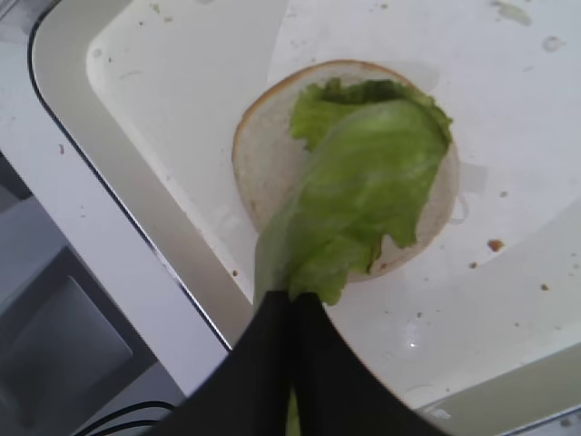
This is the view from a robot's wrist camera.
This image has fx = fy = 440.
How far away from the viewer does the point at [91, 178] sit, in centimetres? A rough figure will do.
About 23 centimetres
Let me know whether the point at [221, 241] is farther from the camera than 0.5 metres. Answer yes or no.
No
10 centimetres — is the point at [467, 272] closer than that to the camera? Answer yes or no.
No
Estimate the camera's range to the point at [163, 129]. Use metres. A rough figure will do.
About 0.21 metres
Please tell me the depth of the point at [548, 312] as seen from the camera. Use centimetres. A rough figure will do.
About 20 centimetres
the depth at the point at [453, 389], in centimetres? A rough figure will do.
About 21 centimetres
